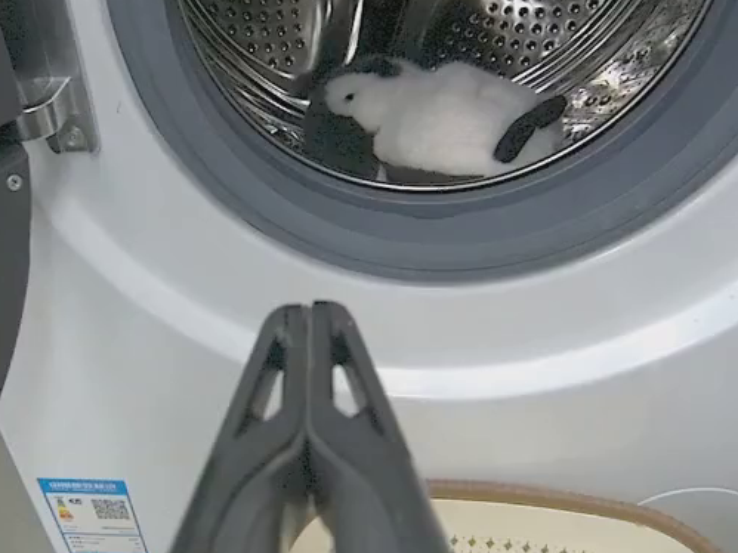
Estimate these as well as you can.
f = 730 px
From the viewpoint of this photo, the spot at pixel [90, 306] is 42.4 cm away.
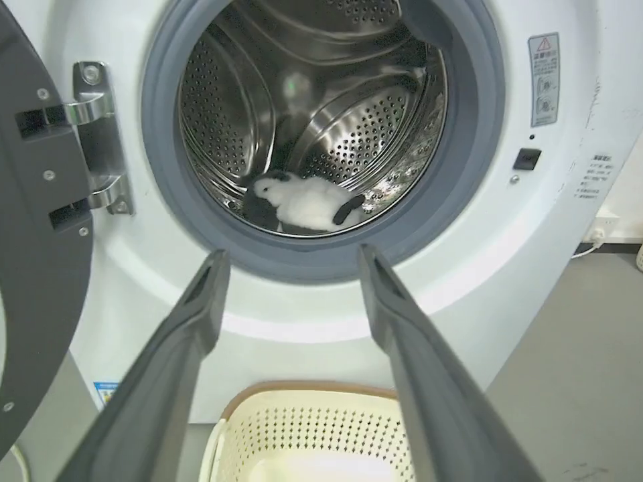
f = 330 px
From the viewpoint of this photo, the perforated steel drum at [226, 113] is 62.1 cm away.
